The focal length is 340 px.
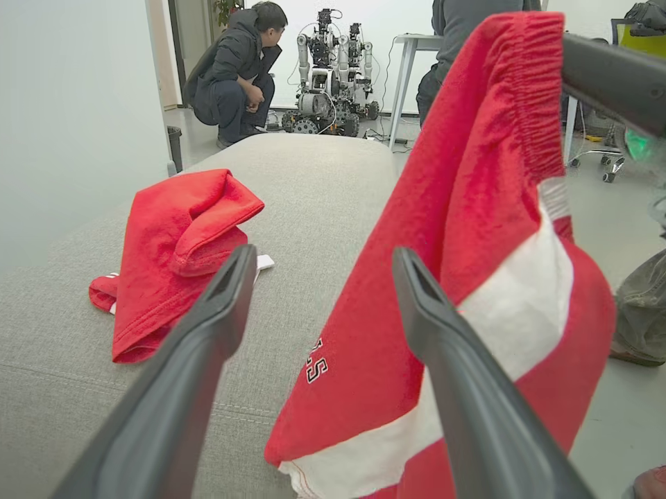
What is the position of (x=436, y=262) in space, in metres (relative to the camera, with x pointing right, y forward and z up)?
(0.044, 0.148, -0.005)

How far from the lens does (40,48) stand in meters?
0.692

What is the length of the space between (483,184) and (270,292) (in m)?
0.278

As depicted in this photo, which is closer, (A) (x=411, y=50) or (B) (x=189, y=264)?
(B) (x=189, y=264)

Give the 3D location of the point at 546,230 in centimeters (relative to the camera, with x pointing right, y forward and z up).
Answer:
(7.7, 12.6, 0.7)

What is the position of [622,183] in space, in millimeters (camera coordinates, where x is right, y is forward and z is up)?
(1715, 2031, 393)

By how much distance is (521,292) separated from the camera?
12.5 centimetres

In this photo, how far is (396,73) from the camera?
11.690 ft

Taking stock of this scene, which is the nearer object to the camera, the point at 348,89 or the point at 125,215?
the point at 125,215

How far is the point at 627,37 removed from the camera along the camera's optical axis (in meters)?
1.702

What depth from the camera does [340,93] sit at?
2.864 meters

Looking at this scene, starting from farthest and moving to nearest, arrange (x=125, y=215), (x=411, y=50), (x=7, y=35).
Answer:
(x=411, y=50), (x=7, y=35), (x=125, y=215)

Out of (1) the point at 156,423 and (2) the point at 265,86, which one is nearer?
(1) the point at 156,423

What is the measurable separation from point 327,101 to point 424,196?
273.4cm

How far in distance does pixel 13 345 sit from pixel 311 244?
340mm

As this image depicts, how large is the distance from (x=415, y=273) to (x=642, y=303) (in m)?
0.877

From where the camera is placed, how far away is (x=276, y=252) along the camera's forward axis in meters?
0.436

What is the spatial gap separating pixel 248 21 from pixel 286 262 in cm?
217.4

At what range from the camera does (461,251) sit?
13.3 cm

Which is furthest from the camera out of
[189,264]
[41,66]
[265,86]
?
[265,86]

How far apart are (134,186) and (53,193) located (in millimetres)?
292

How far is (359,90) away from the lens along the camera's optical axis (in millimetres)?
3498

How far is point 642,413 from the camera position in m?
0.679
